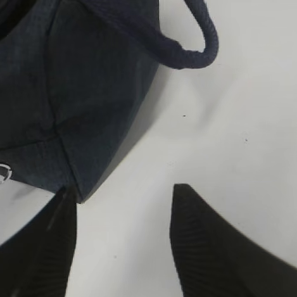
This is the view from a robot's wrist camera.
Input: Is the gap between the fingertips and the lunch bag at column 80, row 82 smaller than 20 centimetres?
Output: Yes.
